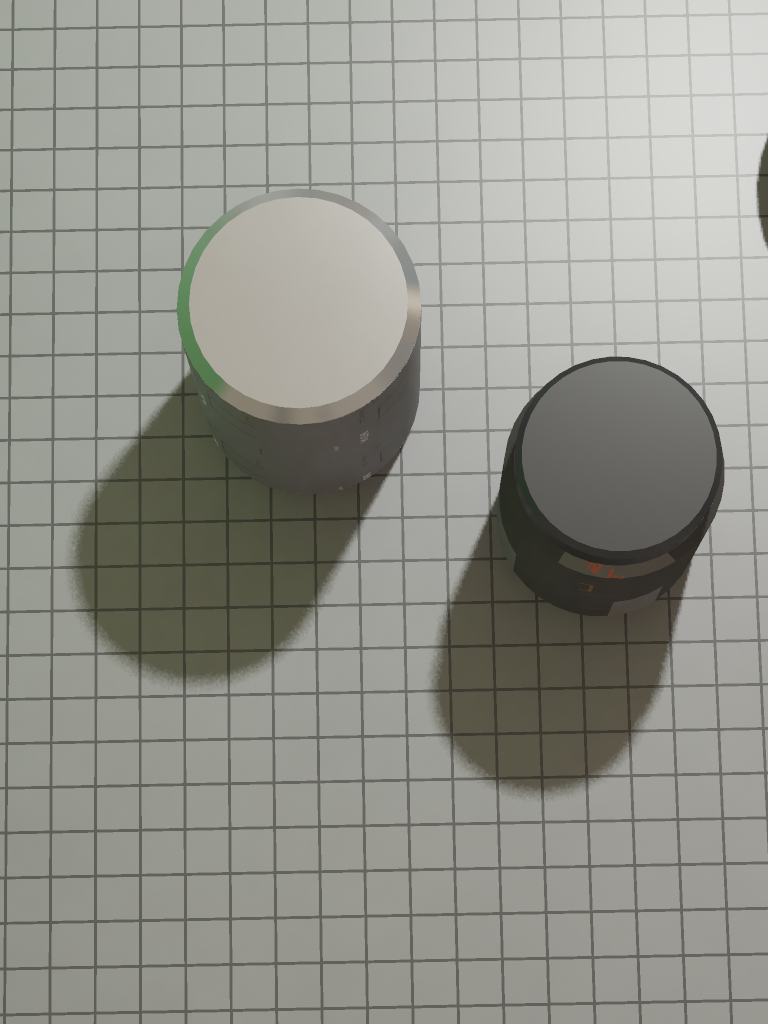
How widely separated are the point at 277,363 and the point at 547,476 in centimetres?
8.8

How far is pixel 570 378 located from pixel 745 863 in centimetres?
18.1

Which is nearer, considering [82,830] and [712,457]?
[712,457]

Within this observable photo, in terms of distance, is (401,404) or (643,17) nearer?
(401,404)

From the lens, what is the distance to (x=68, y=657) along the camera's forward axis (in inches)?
36.06

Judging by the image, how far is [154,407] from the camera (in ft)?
3.061

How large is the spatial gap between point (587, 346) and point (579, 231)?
4.1 centimetres

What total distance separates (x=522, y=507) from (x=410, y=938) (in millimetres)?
154

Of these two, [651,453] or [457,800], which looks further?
[457,800]

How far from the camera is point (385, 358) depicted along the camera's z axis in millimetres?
822

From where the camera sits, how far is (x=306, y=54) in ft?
3.143

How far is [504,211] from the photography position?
0.946 metres

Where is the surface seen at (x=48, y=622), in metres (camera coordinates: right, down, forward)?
(-0.112, 0.037, 0.918)

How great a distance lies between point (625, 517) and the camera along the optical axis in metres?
0.825

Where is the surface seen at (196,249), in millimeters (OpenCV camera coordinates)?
(-57, -80, 832)

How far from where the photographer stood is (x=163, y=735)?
2.987 ft

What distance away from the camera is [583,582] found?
855 mm
